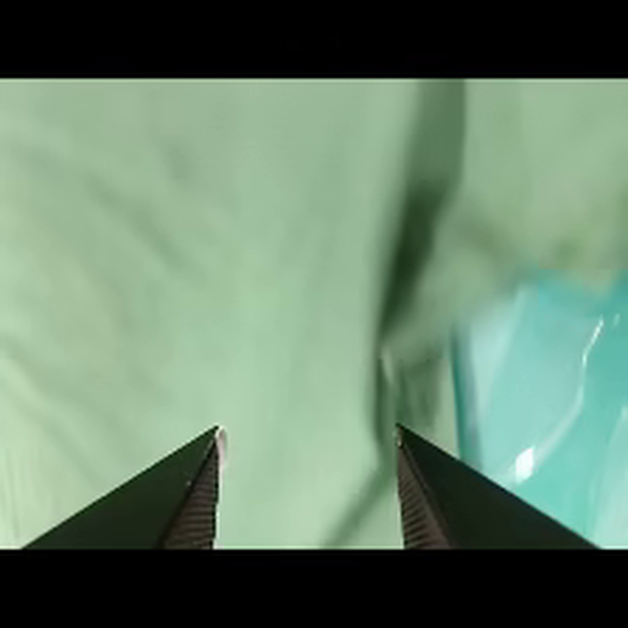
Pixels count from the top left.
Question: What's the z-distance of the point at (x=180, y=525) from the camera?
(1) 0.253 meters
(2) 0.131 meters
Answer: 2

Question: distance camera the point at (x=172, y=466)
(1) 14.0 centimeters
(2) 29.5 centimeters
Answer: 1

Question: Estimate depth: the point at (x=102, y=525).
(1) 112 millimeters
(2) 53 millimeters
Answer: 1

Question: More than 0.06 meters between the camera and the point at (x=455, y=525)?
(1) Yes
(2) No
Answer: 1

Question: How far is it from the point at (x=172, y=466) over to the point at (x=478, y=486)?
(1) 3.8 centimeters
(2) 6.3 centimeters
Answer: 2

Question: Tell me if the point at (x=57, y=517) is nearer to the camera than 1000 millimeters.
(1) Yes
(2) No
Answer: 1

